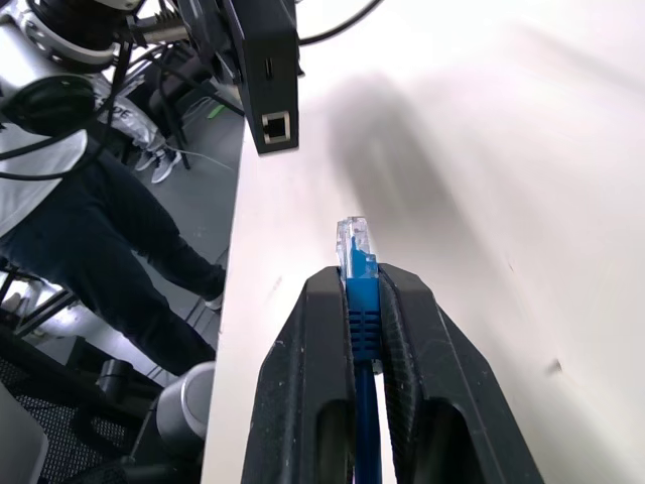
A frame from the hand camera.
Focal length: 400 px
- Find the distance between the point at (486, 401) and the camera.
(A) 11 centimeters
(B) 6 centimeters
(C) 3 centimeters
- B
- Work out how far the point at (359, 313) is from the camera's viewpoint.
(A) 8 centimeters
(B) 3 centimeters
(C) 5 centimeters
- A
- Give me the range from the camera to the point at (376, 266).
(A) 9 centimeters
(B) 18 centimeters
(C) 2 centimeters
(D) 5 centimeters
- A
